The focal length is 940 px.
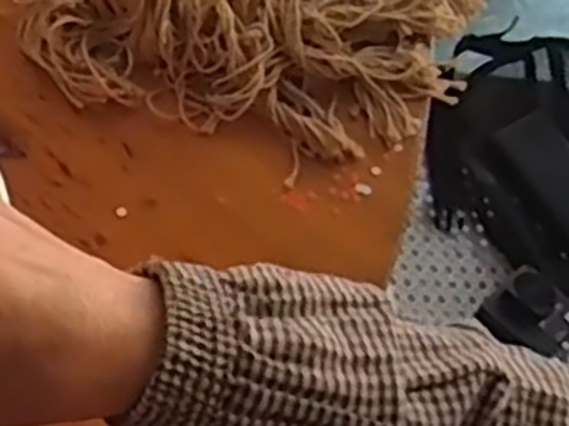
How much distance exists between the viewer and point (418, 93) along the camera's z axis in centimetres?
56.2

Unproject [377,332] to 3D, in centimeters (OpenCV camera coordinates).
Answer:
(3.1, 4.1, 33.2)

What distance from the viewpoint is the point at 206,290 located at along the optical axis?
0.309 metres

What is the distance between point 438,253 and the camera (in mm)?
941

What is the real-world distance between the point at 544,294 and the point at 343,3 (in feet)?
1.407

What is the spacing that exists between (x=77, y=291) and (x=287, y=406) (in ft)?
0.246

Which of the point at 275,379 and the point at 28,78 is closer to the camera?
the point at 275,379

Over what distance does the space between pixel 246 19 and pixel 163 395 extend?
30.9 centimetres

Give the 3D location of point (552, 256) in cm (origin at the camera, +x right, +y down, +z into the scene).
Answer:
(26.2, 4.1, 96.4)

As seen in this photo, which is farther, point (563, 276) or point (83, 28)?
point (563, 276)

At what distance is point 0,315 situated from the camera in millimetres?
266

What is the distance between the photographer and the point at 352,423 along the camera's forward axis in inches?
12.18

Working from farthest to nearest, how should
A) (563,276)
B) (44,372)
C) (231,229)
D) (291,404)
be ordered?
(563,276), (231,229), (291,404), (44,372)

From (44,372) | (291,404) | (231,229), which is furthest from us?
(231,229)

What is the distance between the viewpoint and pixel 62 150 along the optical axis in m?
0.519

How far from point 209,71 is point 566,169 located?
1.832 ft

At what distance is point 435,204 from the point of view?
0.967 meters

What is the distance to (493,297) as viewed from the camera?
902 mm

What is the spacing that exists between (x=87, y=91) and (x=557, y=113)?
2.056 feet

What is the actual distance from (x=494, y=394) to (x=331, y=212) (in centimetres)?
19.2

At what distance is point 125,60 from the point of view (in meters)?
0.536

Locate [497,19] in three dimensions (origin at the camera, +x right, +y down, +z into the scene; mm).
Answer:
(354, -324, 1595)

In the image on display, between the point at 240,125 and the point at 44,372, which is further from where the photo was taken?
the point at 240,125
